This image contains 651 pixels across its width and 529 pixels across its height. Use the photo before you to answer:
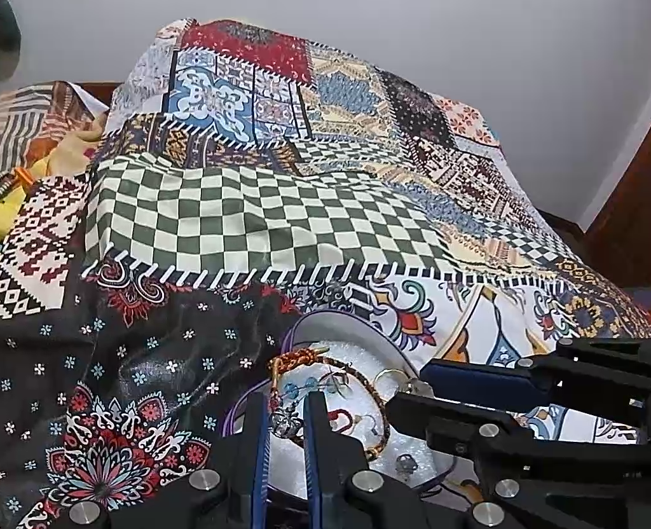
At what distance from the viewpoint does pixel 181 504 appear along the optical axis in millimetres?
64

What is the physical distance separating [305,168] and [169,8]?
3.865ft

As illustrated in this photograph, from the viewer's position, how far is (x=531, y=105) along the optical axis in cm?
155.5

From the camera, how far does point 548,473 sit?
3.50 inches

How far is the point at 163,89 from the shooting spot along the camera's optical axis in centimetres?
46.9

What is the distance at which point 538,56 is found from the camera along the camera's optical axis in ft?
4.51

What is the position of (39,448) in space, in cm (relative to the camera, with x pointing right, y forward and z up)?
(-12.9, 12.7, -8.1)

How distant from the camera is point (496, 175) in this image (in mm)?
701

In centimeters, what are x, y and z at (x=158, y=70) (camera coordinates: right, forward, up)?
(-24.0, 49.8, 29.9)

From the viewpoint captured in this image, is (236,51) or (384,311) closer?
(384,311)

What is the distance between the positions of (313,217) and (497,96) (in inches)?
65.02

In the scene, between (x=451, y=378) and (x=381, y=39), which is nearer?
(x=451, y=378)

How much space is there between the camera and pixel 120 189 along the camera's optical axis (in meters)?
0.23

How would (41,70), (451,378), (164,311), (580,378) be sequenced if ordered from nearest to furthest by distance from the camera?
1. (580,378)
2. (451,378)
3. (164,311)
4. (41,70)

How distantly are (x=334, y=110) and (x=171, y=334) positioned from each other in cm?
52.2

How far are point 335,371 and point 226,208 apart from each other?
0.13 meters

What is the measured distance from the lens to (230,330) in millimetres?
201

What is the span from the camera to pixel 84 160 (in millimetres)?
396

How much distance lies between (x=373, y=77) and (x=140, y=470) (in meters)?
0.76

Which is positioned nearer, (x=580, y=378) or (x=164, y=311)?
(x=580, y=378)

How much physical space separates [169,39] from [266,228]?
1.776 ft

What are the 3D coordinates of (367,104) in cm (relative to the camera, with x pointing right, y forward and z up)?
(7.9, 65.9, 28.7)

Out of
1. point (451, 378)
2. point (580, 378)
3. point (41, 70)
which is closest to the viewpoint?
point (580, 378)
